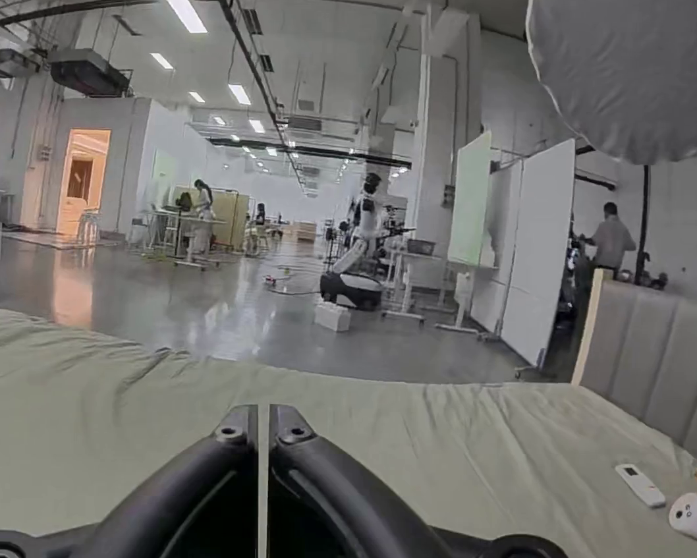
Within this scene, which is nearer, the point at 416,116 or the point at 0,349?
the point at 0,349

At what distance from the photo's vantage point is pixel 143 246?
19.240 feet

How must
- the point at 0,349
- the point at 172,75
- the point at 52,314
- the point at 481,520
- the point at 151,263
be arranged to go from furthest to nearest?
1. the point at 172,75
2. the point at 151,263
3. the point at 52,314
4. the point at 0,349
5. the point at 481,520

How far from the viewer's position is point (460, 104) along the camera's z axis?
5699 mm

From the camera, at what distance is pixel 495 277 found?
3.814 metres

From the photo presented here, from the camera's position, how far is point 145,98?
5.639 metres

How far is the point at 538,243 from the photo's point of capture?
9.701 feet

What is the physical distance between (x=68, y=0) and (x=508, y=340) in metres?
7.573

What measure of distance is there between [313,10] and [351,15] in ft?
2.228

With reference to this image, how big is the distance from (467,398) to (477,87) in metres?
6.159

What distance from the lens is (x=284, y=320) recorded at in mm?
3369

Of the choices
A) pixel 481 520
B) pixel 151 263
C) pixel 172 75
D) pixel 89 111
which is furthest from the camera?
pixel 172 75

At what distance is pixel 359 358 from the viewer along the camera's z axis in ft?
8.714

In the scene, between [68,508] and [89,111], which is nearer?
[68,508]

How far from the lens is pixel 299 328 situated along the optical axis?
3.158m

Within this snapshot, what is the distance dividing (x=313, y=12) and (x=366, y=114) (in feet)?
8.003

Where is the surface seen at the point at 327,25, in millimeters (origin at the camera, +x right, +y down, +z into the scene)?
(-179, -4552, 5774)

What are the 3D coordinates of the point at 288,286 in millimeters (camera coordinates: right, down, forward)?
(-767, 106, 4834)

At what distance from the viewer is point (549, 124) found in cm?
654.7

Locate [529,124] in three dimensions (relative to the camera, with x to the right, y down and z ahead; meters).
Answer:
(3.641, -2.825, 6.430)

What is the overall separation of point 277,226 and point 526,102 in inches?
211.72

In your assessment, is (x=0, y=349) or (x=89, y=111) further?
(x=89, y=111)

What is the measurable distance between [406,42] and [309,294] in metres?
4.837
